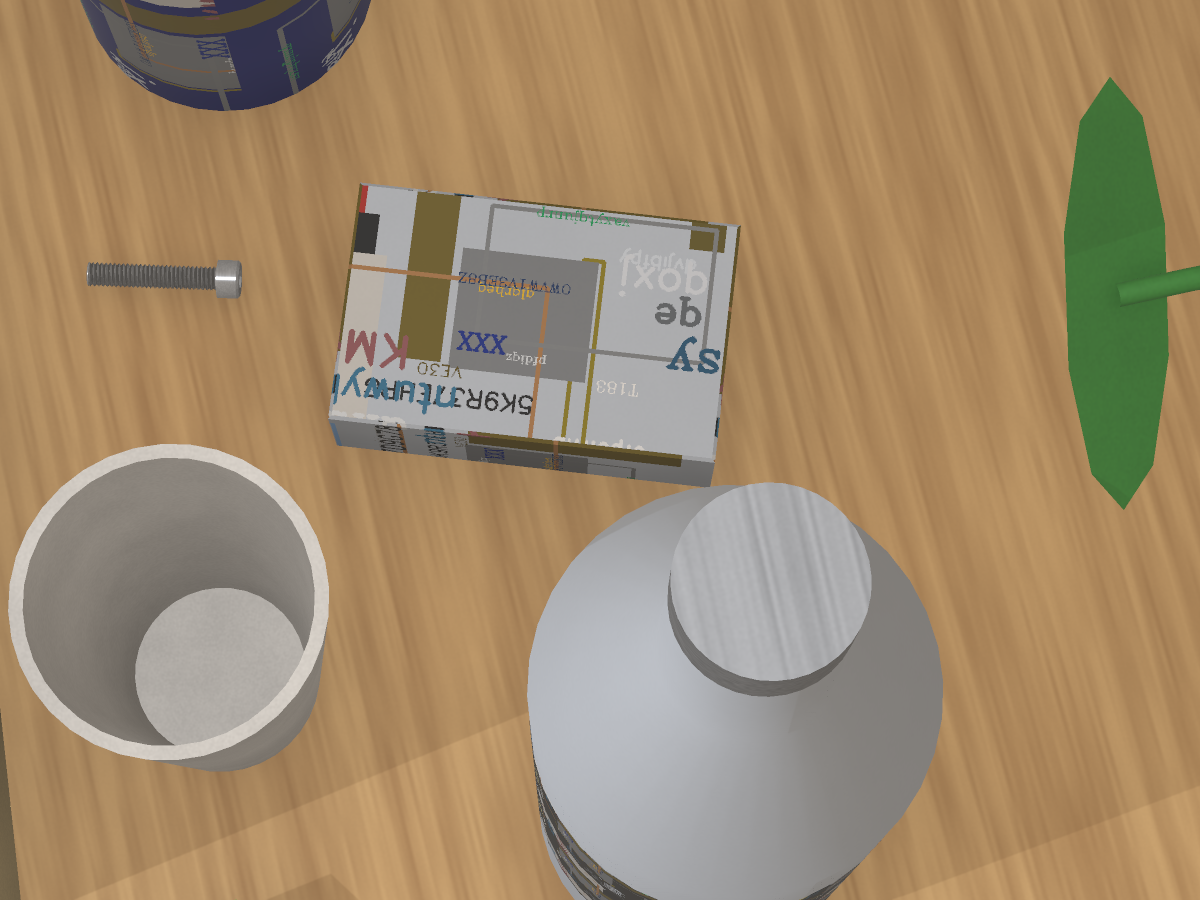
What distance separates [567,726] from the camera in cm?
59.4

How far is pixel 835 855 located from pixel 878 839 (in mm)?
10

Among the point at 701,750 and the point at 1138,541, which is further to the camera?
the point at 1138,541

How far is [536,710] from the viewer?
606 mm

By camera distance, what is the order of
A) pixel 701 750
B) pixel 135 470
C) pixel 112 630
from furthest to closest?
pixel 112 630 > pixel 135 470 > pixel 701 750

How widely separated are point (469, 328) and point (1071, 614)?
0.160 metres

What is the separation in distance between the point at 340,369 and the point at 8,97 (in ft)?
0.390

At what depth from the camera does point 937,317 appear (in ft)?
2.680

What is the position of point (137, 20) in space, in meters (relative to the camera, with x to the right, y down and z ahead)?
(-0.106, -0.098, 0.764)

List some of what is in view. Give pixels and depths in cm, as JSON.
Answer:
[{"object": "bottle", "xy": [729, 700], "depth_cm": 52.4}, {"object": "cup", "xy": [173, 608], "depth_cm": 79.6}]

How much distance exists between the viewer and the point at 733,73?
32.66 inches

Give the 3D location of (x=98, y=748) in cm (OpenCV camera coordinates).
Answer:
(-11.9, 7.1, 79.3)

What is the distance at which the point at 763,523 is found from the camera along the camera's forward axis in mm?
499

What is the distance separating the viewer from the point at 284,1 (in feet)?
2.497

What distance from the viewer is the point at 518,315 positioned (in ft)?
2.573

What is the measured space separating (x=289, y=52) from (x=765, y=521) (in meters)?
0.327

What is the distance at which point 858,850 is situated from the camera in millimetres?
601

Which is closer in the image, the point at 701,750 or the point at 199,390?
the point at 701,750
